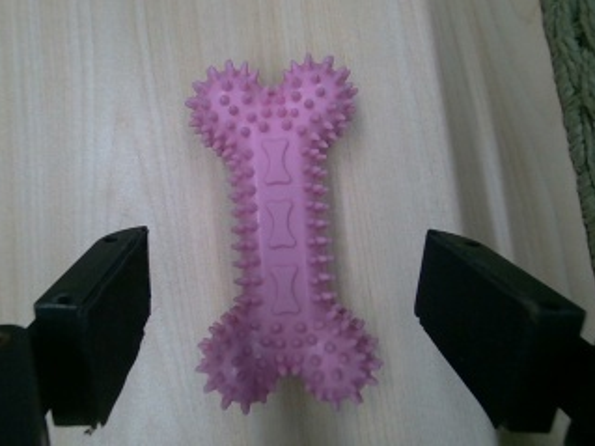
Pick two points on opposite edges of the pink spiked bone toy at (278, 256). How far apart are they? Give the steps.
Actual size ≈ 9.3 cm
Endpoints: (264, 88), (289, 373)
Size in the image = √((289 − 264)² + (373 − 88)²) = 286 px
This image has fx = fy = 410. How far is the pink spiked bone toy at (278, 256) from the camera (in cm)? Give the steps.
Depth = focal length × actual size / size in the image = 410 × 9.3 / 286 = 13.3 cm
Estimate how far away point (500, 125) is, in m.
0.155
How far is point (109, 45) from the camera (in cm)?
17.4
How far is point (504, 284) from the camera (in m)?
0.072
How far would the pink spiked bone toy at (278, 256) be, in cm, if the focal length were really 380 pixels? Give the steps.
Depth = focal length × actual size / size in the image = 380 × 9.3 / 286 = 12.4 cm
